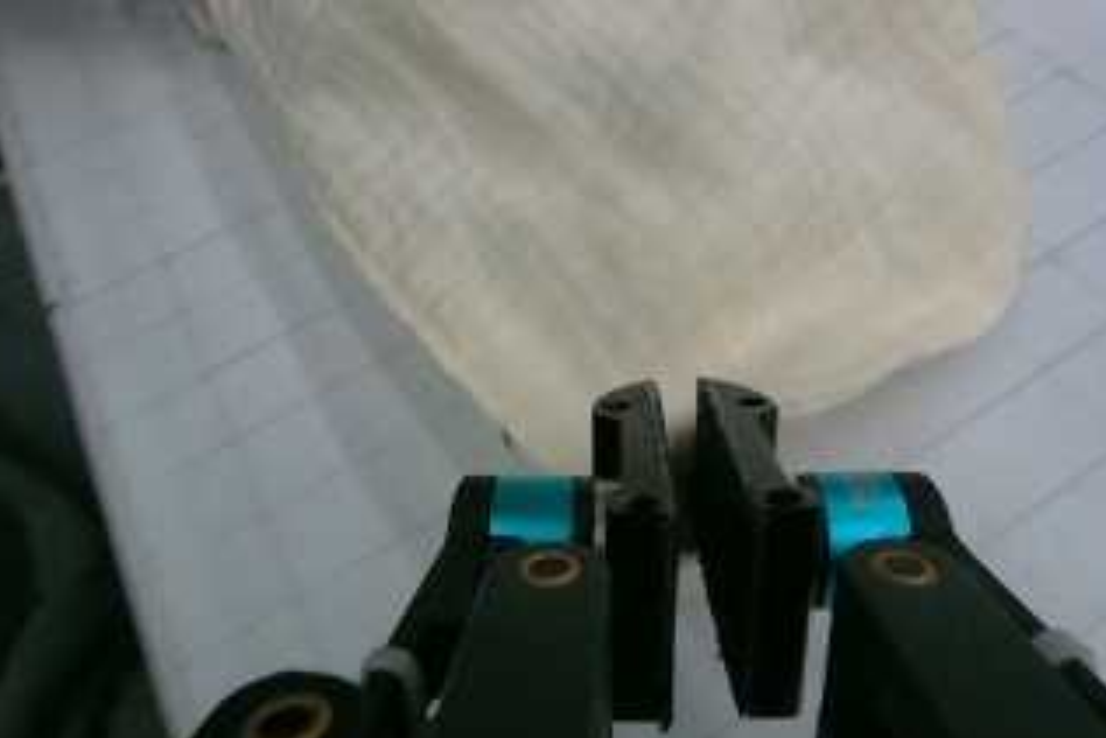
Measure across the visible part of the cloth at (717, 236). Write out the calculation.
Physical size ≈ 14.7 cm
Opposite edges: (337, 236), (1023, 236)
Size in the image = 1023 - 337 = 686 px
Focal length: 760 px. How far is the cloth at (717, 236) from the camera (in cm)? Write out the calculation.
Depth = focal length · physical size / size in the image = 760 · 14.7 / 686 = 16.3 cm
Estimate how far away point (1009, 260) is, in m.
0.16
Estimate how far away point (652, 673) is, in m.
0.08
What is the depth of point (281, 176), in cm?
19.4
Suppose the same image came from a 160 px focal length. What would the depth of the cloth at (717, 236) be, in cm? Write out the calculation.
Depth = focal length · physical size / size in the image = 160 · 14.7 / 686 = 3.4 cm
